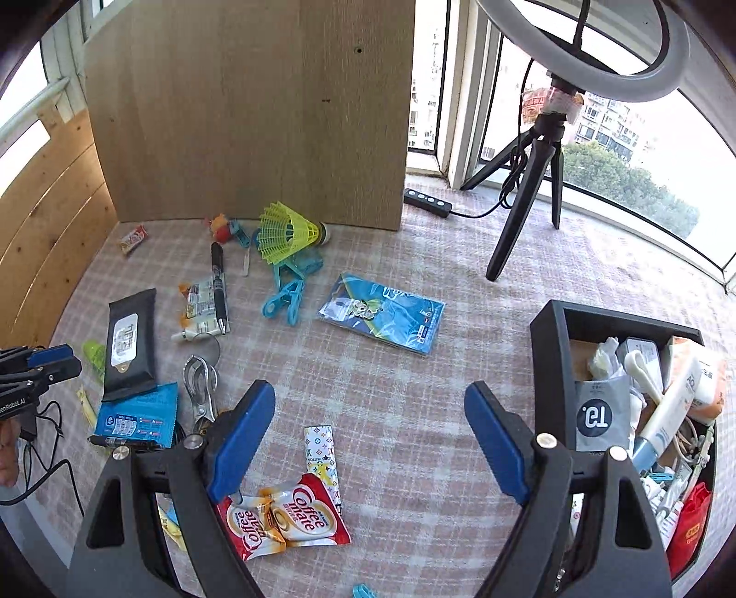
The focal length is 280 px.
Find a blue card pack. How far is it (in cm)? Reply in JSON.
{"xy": [381, 313], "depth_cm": 24.8}
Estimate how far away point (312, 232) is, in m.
0.288
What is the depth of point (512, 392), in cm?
20.9
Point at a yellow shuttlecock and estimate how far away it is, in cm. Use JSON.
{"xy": [284, 231], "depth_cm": 28.4}
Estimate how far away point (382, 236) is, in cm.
30.5
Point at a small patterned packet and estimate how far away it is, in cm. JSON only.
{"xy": [321, 456], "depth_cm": 18.7}
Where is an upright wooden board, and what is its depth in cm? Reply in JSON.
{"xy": [249, 106], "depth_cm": 21.5}
